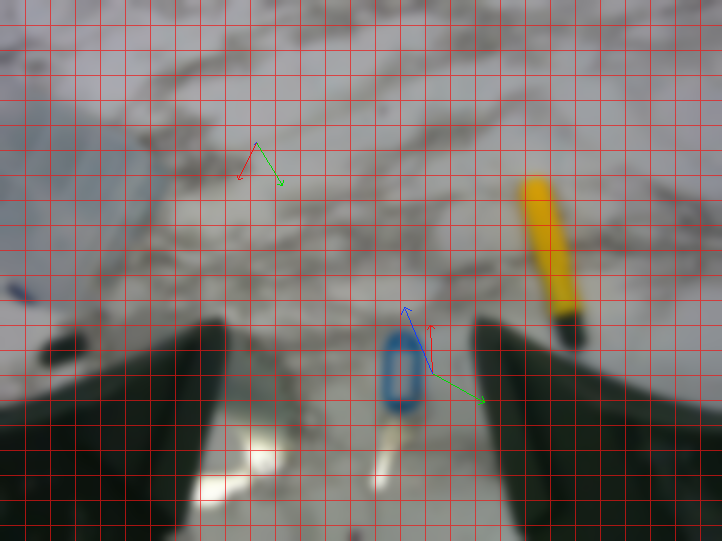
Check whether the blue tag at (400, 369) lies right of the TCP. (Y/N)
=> Y
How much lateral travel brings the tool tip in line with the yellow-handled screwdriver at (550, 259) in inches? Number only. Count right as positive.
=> 4.3
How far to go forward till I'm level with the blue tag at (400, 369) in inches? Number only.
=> 1.9
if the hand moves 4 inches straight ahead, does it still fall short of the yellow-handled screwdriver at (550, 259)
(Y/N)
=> N
